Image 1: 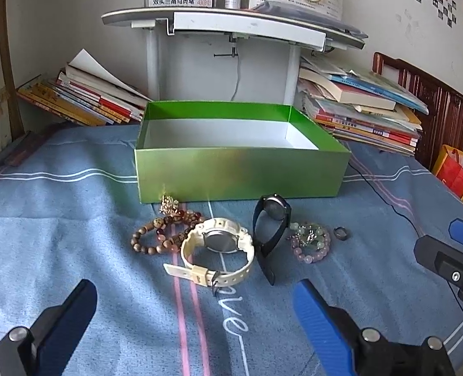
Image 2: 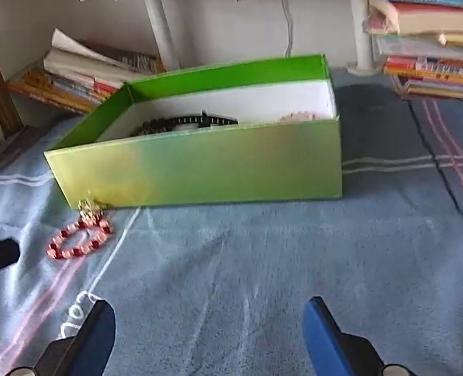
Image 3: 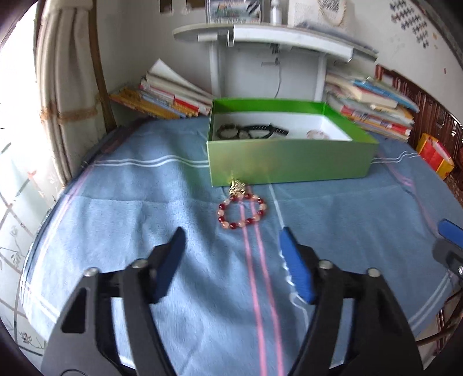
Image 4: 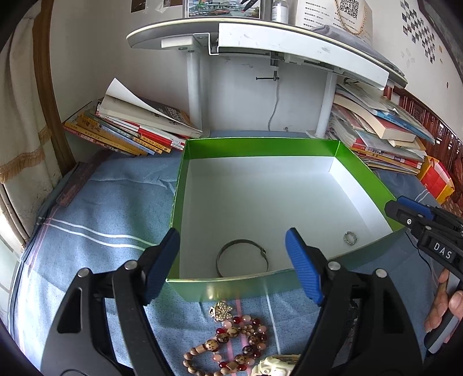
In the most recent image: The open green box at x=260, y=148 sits 27 cm from the camera.
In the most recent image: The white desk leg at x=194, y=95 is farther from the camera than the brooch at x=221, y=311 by 22 cm.
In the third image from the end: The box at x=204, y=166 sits 30 cm from the camera.
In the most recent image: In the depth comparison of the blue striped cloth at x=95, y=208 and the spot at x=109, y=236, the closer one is the spot at x=109, y=236.
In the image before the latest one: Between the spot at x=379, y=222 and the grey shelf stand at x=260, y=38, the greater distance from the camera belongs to the grey shelf stand at x=260, y=38.
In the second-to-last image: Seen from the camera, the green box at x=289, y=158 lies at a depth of 23 cm.
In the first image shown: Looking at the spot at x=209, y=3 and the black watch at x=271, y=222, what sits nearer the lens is the black watch at x=271, y=222.
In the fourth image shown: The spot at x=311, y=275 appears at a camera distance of 7 cm.
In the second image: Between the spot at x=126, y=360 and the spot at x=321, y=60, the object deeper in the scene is the spot at x=321, y=60.
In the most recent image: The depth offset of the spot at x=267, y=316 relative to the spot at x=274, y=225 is -9 cm.
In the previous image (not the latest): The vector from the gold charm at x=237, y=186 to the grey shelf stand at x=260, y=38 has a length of 26 cm.
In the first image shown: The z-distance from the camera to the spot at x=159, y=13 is 31 cm.
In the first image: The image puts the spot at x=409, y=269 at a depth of 25 cm.
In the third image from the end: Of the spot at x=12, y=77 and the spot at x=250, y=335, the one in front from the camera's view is the spot at x=250, y=335.
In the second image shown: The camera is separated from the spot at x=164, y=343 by 21 cm.
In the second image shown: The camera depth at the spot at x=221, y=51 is 67 cm.
